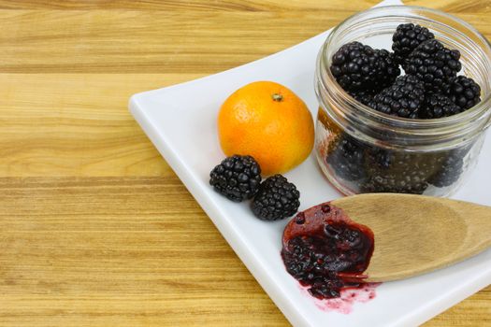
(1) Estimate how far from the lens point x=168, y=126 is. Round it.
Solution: 23 inches
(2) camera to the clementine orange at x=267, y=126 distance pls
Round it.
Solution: 22 inches
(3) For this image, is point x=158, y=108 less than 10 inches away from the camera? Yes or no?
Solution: No
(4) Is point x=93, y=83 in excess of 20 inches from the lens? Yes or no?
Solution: Yes
